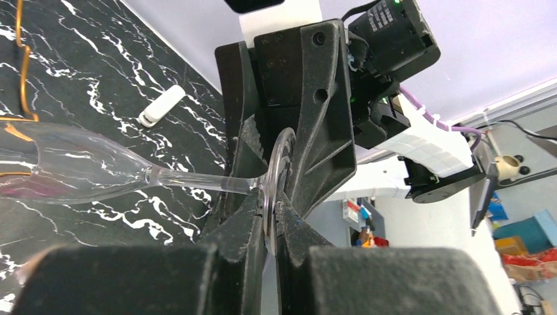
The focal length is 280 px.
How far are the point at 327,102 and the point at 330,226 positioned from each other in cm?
72.3

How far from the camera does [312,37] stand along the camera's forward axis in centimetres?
16.3

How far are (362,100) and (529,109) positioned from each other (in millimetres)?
577

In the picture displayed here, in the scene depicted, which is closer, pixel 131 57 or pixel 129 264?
pixel 129 264

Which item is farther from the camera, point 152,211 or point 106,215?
point 152,211

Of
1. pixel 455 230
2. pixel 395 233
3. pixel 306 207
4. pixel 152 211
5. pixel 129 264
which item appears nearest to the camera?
pixel 129 264

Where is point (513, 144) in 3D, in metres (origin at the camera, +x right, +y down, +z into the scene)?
(2.185, -0.142, 2.553)

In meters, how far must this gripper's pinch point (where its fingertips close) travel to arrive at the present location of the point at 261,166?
0.052

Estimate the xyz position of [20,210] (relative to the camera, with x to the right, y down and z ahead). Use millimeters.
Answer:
(-306, 60, 338)

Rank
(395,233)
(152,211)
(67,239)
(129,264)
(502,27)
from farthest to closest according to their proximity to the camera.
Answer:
(395,233) > (502,27) > (152,211) > (67,239) > (129,264)

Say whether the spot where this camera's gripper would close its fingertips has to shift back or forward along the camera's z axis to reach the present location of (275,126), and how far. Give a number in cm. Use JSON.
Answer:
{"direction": "forward", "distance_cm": 5.8}

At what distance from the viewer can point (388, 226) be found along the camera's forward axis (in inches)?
102.39

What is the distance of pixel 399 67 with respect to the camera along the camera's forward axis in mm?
235

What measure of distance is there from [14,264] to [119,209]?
0.131 meters

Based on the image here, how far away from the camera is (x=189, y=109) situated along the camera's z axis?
60.6 cm

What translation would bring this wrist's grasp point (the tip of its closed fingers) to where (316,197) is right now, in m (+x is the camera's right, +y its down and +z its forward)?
(0.029, 0.005, 0.024)

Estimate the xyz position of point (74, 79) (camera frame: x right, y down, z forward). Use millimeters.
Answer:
(-317, -128, 447)

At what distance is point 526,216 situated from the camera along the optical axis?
217.4cm

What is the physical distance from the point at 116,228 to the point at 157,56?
368 millimetres

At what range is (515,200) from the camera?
2.294 m

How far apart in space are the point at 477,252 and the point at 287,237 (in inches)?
100.38

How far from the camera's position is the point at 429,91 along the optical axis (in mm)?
648

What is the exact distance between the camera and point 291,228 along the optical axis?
0.297 ft

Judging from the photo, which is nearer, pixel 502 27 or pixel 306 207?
pixel 306 207

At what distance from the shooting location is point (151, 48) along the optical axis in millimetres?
593

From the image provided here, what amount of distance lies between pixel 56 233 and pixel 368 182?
459 millimetres

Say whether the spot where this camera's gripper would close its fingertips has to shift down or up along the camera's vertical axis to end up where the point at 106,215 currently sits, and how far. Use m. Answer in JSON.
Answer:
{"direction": "down", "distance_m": 0.062}
